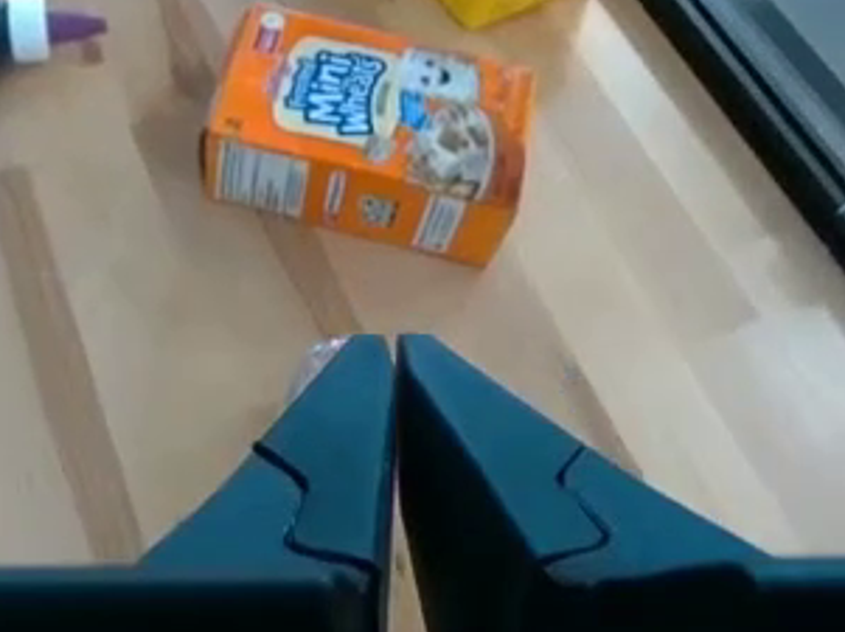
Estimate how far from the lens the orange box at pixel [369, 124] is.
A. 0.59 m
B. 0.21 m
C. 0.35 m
C
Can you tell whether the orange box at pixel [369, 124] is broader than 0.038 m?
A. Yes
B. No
A
